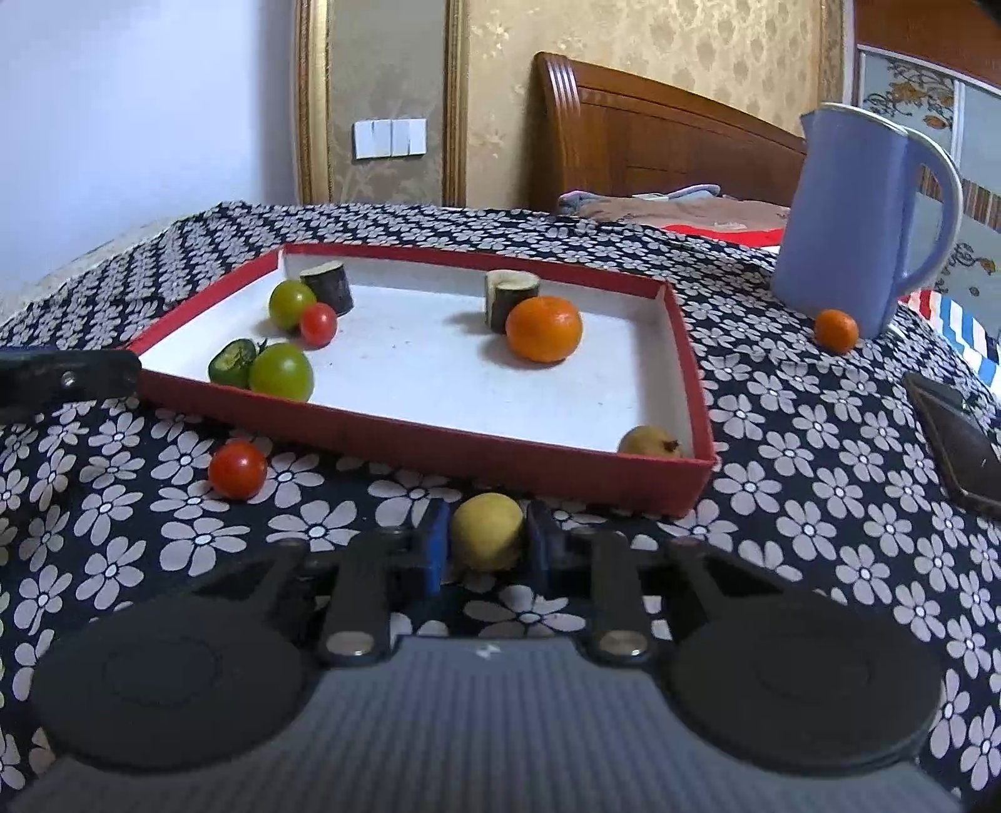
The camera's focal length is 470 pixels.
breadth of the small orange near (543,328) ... 4.4 centimeters.
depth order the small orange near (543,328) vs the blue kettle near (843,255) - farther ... The blue kettle.
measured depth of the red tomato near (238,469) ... 17.7 centimeters.
